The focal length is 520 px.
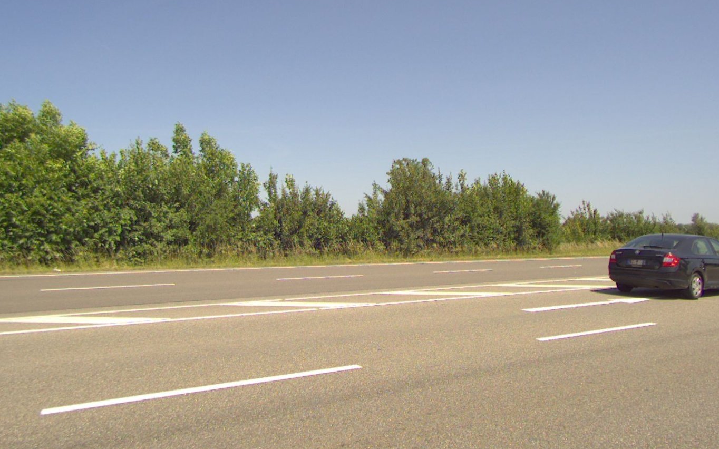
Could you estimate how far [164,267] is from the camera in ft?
51.1

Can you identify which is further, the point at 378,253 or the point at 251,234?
the point at 378,253

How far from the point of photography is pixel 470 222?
97.6 ft

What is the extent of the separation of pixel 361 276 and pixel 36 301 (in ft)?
26.6

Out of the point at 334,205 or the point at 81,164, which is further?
the point at 334,205

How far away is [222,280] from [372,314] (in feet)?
17.9

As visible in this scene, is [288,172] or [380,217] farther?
[380,217]

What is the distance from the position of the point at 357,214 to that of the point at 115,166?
13308 millimetres

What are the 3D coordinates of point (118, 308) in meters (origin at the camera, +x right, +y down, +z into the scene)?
(-4.16, 1.39, 8.65)

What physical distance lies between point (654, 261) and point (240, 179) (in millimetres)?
15800

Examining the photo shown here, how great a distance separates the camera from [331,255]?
2318 centimetres

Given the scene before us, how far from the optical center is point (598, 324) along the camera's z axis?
8.27 meters

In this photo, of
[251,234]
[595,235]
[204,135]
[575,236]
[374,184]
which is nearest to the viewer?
[251,234]

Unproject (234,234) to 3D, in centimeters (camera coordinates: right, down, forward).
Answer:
(-531, 40, 2165)

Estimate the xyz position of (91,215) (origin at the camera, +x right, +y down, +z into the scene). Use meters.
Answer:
(-9.62, -0.32, 17.90)

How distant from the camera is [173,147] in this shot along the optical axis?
23.1m

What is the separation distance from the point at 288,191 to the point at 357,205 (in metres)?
7.12

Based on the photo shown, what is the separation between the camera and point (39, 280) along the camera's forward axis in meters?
12.1

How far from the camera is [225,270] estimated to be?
15.5m

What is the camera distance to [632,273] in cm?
1203

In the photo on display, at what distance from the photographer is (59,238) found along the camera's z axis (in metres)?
17.4

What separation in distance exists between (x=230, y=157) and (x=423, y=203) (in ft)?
34.1

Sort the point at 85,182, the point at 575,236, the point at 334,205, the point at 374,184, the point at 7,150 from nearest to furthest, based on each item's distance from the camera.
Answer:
the point at 7,150 < the point at 85,182 < the point at 334,205 < the point at 374,184 < the point at 575,236
